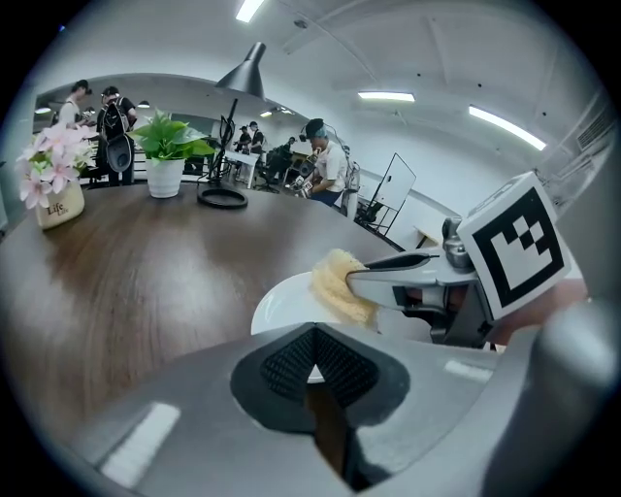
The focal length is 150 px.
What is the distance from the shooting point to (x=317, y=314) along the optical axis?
160mm

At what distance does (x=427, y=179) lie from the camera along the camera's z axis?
8.258ft

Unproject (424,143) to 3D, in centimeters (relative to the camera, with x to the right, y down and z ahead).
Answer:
(252.3, -243.6, 239.6)

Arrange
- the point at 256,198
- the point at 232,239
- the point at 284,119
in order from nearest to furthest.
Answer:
the point at 232,239 < the point at 256,198 < the point at 284,119

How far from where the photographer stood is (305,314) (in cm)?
15.5

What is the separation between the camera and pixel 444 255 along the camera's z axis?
109 millimetres

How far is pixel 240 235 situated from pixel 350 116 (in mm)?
4915

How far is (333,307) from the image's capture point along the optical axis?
0.165m

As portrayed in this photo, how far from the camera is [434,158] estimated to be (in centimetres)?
233.4

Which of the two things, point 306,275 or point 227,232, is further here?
point 227,232

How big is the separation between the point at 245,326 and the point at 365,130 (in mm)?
4837

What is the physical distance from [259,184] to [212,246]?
3.683 meters

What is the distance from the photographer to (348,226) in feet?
1.849

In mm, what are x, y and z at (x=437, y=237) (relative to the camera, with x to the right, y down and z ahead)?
(2613, -279, 2546)

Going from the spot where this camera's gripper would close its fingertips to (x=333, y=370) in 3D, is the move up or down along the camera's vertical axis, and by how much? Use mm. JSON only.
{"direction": "down", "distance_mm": 27}

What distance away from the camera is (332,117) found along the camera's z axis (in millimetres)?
3061

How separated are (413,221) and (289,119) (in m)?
4.281

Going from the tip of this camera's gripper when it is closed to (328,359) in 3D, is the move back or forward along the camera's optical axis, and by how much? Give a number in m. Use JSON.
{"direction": "back", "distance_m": 0.023}

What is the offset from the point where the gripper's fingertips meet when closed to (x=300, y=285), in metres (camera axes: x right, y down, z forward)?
(-0.024, -0.008, 0.073)

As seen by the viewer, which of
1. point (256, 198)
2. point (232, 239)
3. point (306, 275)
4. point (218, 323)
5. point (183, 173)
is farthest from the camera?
point (183, 173)

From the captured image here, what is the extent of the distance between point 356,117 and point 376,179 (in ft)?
6.940

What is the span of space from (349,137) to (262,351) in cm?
499.3

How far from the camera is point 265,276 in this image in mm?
194

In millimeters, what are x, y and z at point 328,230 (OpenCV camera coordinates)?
(47, -61, 439)

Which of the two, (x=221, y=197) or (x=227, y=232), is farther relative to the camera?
(x=221, y=197)

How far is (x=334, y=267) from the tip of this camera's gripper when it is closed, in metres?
0.073
